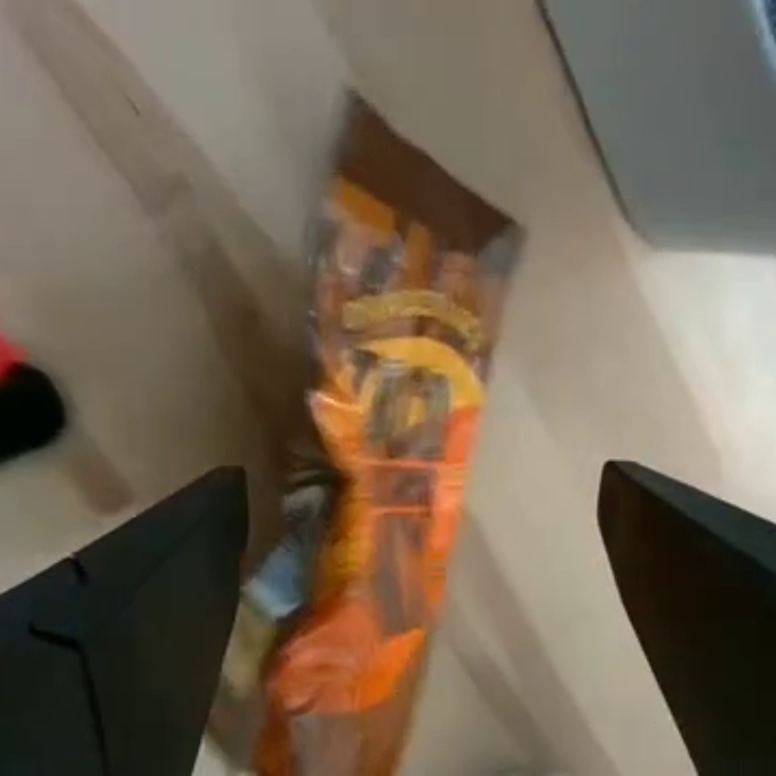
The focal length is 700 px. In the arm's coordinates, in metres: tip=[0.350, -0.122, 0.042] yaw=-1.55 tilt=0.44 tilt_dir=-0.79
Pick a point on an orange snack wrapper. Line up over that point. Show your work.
Orange snack wrapper: at (412, 259)
Spot straight below the gripper: (396, 479)
Gap right in the picture ≈ 0.006 m
Gap up in the picture ≈ 0.040 m
Picture right, in the arm's axes = (cos(yaw), sin(yaw)) = (cos(-1.55), sin(-1.55)) = (0.021, -1.000)
Picture up, in the arm's axes = (-sin(yaw), cos(yaw)) = (1.000, 0.021)
Move = gap right × picture right + gap up × picture up = 0.006 × (0.021, -1.000) + 0.040 × (1.000, 0.021) = (0.040, -0.005) m
Target = tip + move = (0.350, -0.122) + (0.040, -0.005) = (0.390, -0.127) m
Distance to move = √(0.040² + (-0.005)²) = 0.040 m
Already lined up (within 0.02 m)? 0.040 ≥ 0.02, so no
